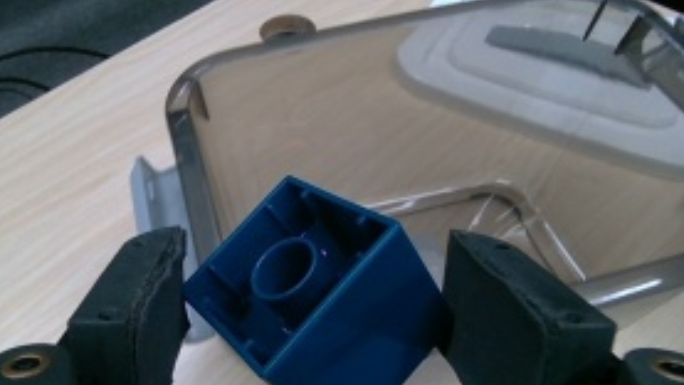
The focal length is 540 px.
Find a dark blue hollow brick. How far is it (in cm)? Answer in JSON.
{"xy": [317, 304], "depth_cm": 9.3}
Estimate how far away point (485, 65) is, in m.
0.292
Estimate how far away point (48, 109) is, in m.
0.431
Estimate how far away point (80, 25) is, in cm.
154.9
